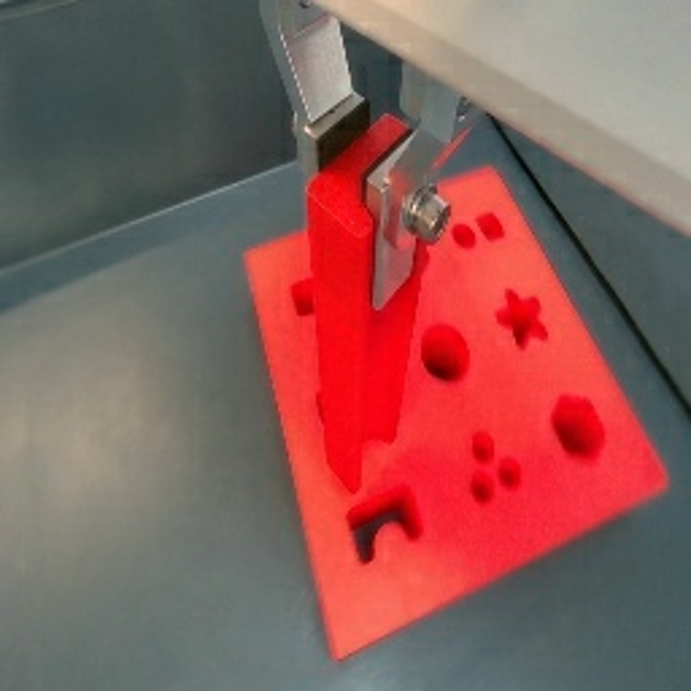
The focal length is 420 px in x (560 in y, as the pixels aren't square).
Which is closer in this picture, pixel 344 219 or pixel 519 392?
pixel 344 219

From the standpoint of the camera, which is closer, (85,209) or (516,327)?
(516,327)

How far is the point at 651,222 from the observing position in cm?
34.6

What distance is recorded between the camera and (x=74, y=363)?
35.1 cm

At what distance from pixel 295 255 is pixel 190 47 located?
0.166 m

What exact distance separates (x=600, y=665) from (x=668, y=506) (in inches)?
4.22

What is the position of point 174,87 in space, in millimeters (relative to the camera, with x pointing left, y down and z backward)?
(143, -169, -366)

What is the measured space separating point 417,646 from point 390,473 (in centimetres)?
8.9

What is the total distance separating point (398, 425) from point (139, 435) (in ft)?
0.662

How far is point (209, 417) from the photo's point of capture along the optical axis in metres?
0.334

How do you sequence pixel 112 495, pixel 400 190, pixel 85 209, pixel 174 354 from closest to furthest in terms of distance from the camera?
pixel 400 190 → pixel 112 495 → pixel 174 354 → pixel 85 209

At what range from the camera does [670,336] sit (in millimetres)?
342

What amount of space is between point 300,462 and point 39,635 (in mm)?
193

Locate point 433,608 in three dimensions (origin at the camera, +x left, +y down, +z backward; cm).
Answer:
(-5.4, 11.2, -23.8)

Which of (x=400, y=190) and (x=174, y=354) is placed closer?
(x=400, y=190)

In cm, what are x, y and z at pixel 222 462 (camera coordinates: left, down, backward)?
(8.8, 6.7, -32.0)

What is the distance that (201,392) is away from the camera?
1.123 ft

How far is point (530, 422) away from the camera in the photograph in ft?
0.924

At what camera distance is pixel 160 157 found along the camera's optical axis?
391 mm

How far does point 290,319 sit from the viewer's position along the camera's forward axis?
31.0cm

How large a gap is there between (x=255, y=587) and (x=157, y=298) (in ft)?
0.684

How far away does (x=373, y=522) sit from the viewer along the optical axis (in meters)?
0.295

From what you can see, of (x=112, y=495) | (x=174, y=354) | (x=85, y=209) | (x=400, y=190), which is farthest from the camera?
(x=85, y=209)
